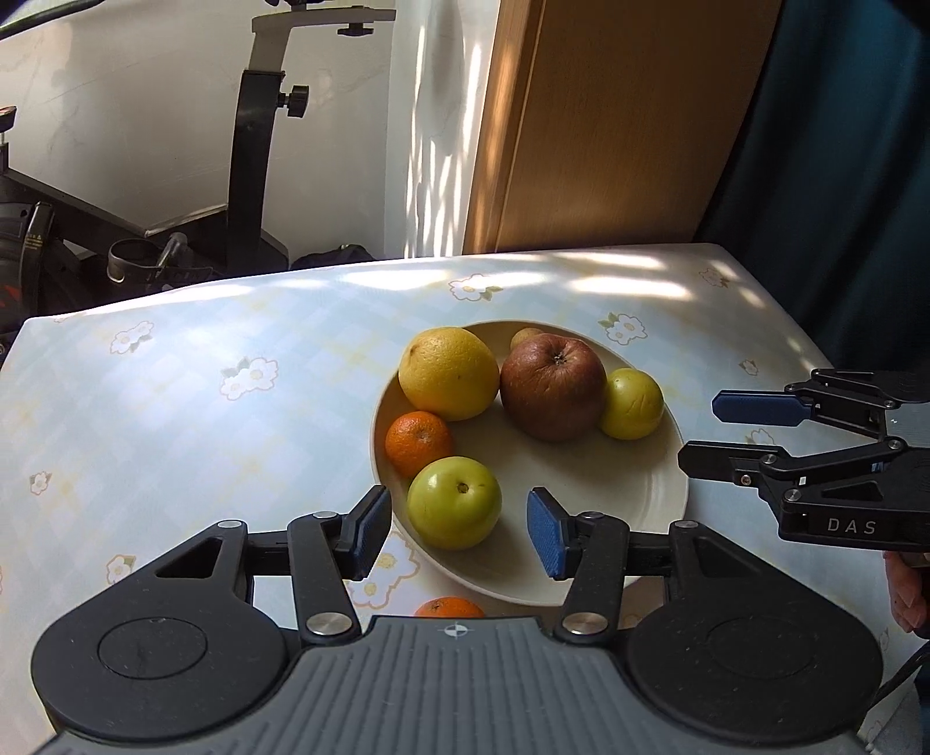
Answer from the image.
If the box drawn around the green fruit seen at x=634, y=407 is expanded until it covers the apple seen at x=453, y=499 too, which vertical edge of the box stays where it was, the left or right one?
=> right
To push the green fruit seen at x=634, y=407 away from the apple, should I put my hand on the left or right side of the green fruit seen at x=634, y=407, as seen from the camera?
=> left
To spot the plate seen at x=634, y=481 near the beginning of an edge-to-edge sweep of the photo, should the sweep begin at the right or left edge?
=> right
